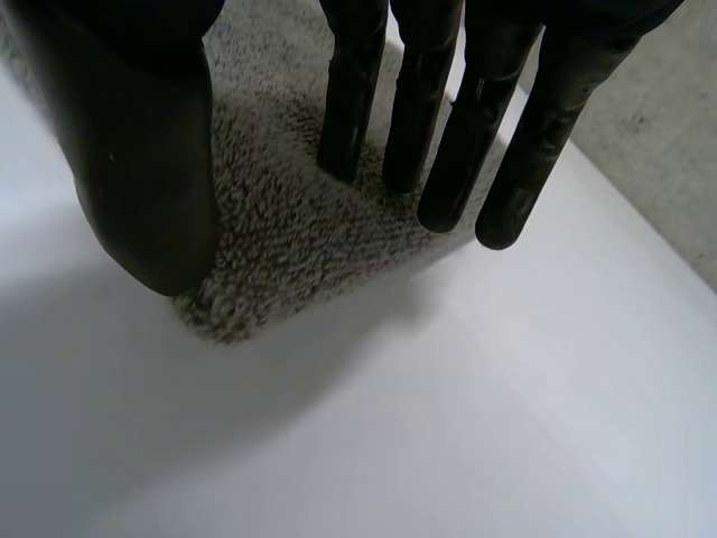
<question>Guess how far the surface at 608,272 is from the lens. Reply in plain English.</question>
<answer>The distance from the camera to the surface at 608,272 comes out to 17.1 inches.</answer>
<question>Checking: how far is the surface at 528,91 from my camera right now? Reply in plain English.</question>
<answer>The distance from the camera to the surface at 528,91 is 25.4 inches.</answer>
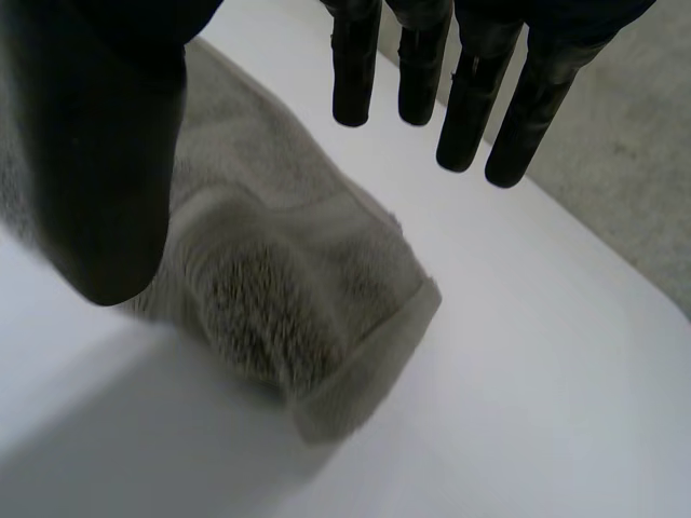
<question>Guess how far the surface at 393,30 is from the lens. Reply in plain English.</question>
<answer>The distance from the camera to the surface at 393,30 comes out to 26.3 inches.</answer>
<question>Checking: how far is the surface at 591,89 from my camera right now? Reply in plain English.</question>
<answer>The distance from the camera to the surface at 591,89 is 22.4 inches.</answer>
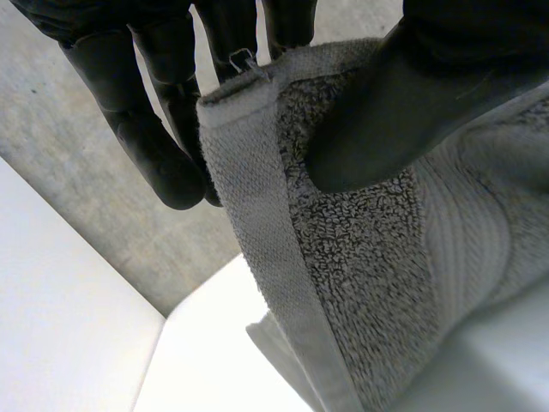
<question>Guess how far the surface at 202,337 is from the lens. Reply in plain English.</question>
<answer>The distance from the camera to the surface at 202,337 comes out to 18.7 inches.</answer>
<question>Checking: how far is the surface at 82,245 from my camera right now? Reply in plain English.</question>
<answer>The distance from the camera to the surface at 82,245 is 24.4 inches.</answer>
